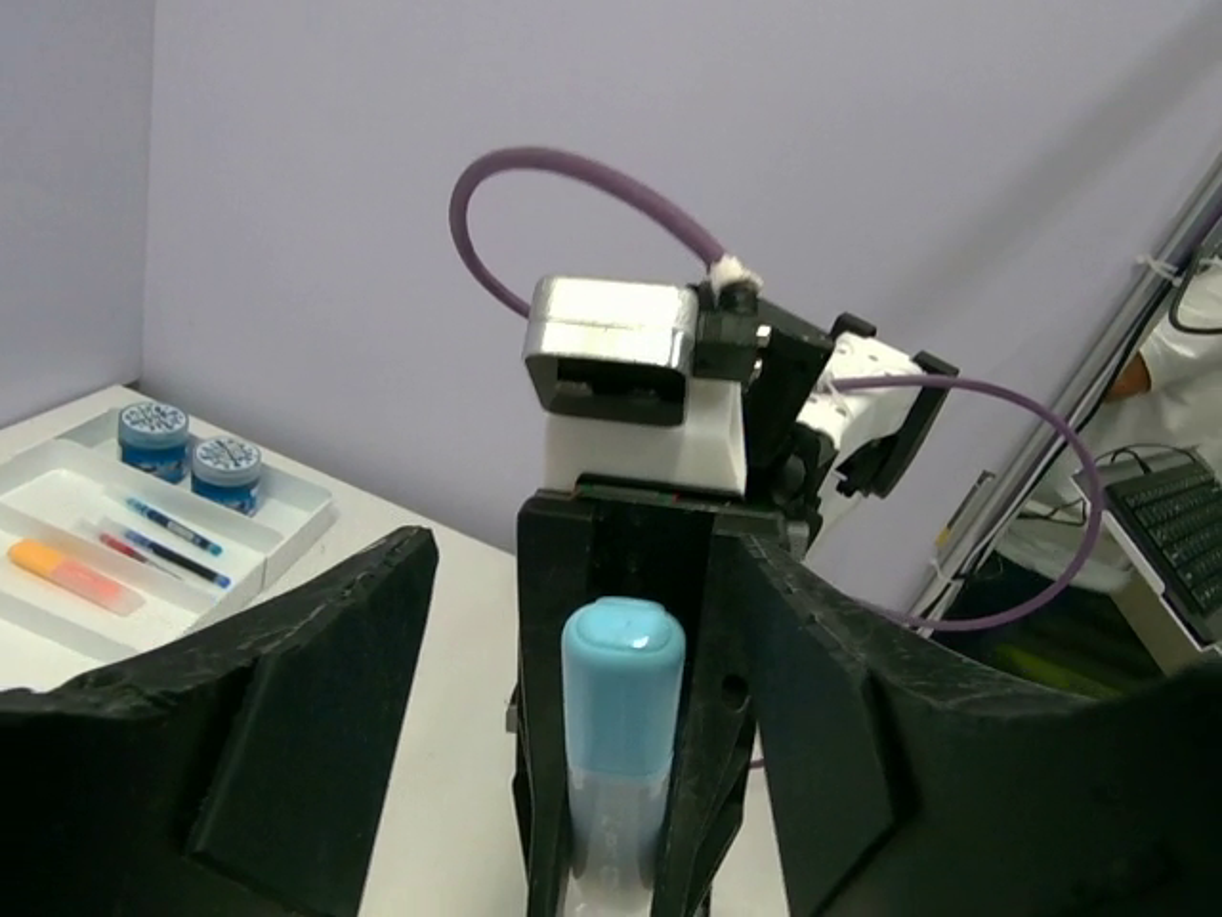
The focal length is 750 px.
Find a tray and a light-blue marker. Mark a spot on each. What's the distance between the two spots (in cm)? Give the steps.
Tray: pixel (62, 482), depth ~ 74.1 cm
Light-blue marker: pixel (621, 644), depth ~ 14.3 cm
Difference across the image ~ 55.1 cm
Depth difference = 74.1 - 14.3 = 59.8 cm
Total distance = sqrt(difference across the image**2 + depth difference**2) = sqrt(55.1**2 + 59.8**2) = 81.3 cm
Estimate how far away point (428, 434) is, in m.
0.900
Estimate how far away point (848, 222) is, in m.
0.691
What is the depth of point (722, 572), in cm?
19.7
